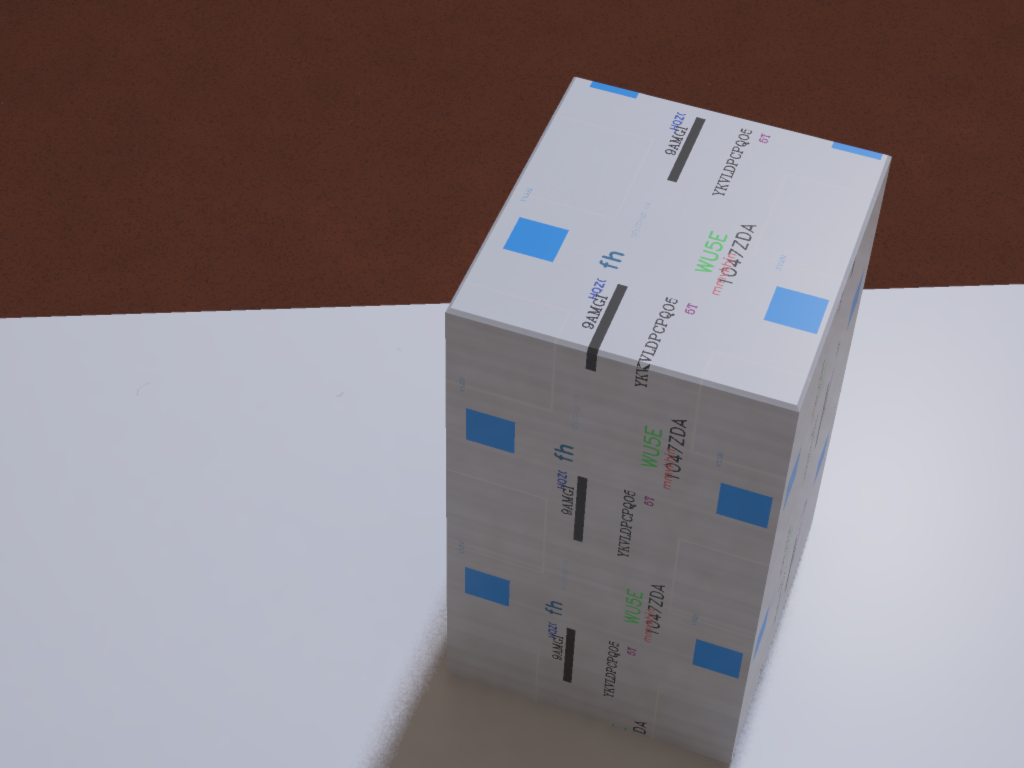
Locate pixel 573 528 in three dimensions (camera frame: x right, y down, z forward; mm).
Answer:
(12, 29, 403)

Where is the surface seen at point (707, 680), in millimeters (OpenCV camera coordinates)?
(42, 63, 424)

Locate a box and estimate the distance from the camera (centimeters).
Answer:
(648,408), 36.8 centimeters

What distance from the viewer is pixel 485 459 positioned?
15.62 inches

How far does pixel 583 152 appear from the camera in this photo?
1.309 feet

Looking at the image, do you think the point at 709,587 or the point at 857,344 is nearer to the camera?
the point at 709,587

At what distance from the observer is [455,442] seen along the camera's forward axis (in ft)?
1.300

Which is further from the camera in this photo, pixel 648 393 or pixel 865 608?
pixel 865 608

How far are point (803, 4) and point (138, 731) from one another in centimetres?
134.5

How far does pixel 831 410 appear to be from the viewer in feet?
1.447

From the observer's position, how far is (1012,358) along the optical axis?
0.530 meters

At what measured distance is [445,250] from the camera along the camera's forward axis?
58.19 inches

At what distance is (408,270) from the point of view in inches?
57.61

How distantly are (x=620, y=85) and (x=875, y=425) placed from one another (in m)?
1.126

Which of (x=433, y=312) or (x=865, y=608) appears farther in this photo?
(x=433, y=312)

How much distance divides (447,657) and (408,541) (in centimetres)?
4.0

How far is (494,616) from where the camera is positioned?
0.435 m

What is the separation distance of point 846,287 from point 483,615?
11.4 cm
